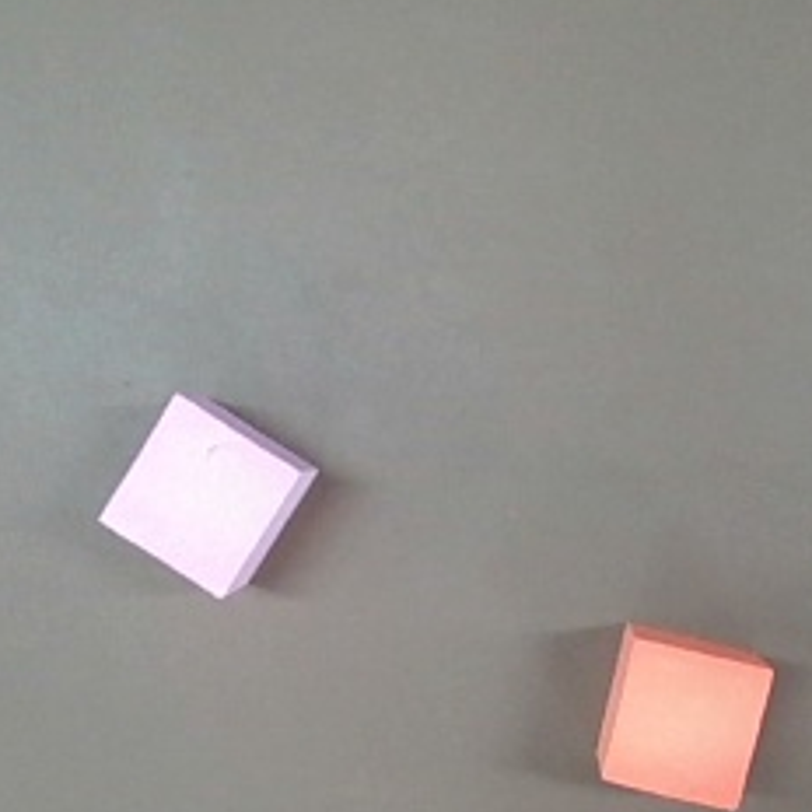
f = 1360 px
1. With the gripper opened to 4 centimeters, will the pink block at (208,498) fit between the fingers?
No.
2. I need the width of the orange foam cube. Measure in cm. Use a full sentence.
The estimated width of the orange foam cube is 6.3 centimeters.
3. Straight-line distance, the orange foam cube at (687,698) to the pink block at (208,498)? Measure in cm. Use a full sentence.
The distance separating the orange foam cube at (687,698) and the pink block at (208,498) is roughly 21.4 centimeters.
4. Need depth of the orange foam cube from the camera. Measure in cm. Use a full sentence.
Measured from the camera, the orange foam cube is 56.3 centimeters away.
